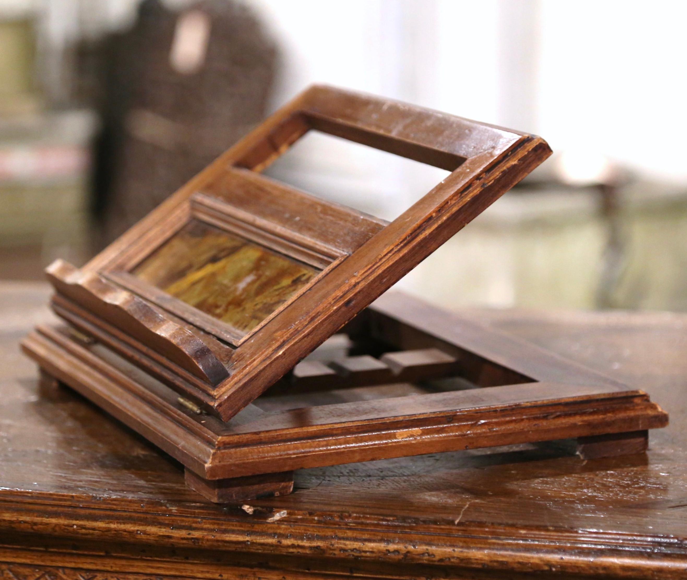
<question>If you measured the longest edge of the wooden foot located at <240, 487> and of the folding book stand located at <297, 288>, which would be greater?</question>
<answer>The folding book stand.</answer>
<question>For a two-finger grasp, how wide is the folding book stand located at <297, 288>? (Unit: cm)</question>
<answer>27.9 cm.</answer>
<question>The wooden base frame located at <364, 399> — real length? (Unit: cm)</question>
<answer>40.8 cm.</answer>
